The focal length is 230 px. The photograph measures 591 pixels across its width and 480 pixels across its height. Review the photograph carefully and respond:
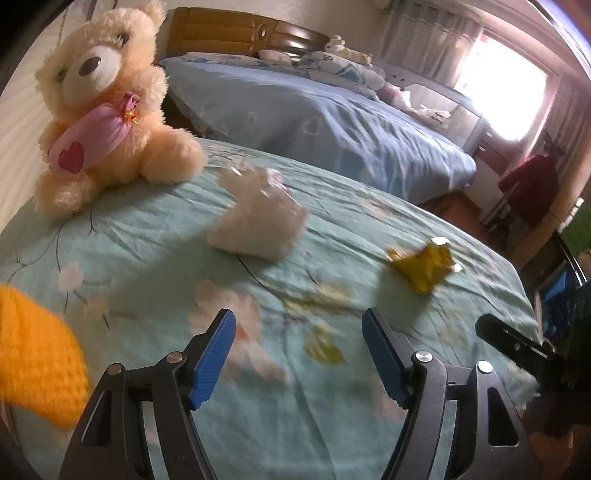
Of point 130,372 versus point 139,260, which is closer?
point 130,372

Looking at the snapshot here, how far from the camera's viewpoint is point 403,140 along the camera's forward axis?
0.472m

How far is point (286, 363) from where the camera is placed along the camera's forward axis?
0.127m

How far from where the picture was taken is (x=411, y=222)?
27.7cm

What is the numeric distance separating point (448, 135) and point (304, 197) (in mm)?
1972

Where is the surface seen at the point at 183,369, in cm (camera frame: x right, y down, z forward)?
(-4.0, 4.1, 6.7)

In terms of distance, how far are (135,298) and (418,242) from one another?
0.286 metres

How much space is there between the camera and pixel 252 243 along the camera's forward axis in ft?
0.521

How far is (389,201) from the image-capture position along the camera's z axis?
29.4 centimetres

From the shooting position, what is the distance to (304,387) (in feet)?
0.392

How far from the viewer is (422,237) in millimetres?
261

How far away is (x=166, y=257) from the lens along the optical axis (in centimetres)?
14.8

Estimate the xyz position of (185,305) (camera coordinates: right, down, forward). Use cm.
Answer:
(-7.1, 3.3, 13.1)

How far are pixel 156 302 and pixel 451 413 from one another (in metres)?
0.235

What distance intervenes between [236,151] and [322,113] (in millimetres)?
179

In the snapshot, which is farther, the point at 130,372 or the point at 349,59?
the point at 349,59

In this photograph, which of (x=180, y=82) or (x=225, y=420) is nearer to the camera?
(x=225, y=420)

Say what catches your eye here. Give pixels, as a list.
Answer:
- teddy bear (107, 111)
